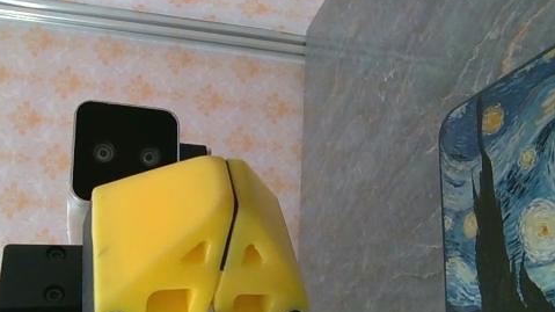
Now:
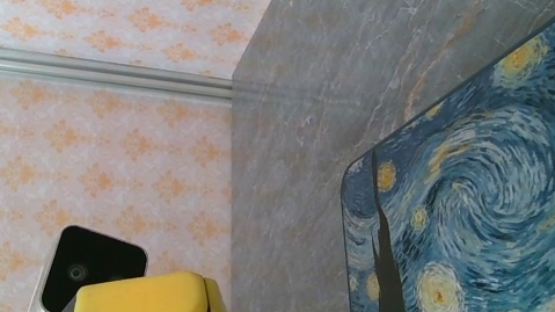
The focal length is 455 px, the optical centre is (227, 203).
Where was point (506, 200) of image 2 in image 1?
out of view
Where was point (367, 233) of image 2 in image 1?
[467, 175]
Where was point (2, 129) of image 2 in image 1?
[84, 83]
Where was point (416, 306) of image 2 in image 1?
[518, 240]
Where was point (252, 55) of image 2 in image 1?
[330, 9]
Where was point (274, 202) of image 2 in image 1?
[349, 157]
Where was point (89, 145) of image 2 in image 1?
[164, 100]
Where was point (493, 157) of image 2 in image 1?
out of view
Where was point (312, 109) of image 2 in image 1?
[396, 63]
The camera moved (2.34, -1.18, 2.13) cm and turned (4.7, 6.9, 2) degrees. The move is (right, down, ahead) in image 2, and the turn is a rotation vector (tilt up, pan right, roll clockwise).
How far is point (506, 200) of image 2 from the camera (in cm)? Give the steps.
Same point in image 1: out of view, so can't triangulate
Depth by eye ≈ 12.9 cm
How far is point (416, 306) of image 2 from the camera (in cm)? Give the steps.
Same point in image 1: (518, 240)
Lens distortion: small
With the camera's turn undone = (518, 240) rotated by (-4.7, -6.9, -2) degrees = (450, 266)
Disparity in y = 266 − 306 = -40 px
Pixels from centre = 266 − 203 = 63 px
Depth = (focal length × move down − pixels from centre × move ahead) / disparity = (455 × (-1.18) − 63 × 2.13) / (-40) = (-536.9 − 134.19) / (-40) = -671.09 / (-40) = 16.8 cm
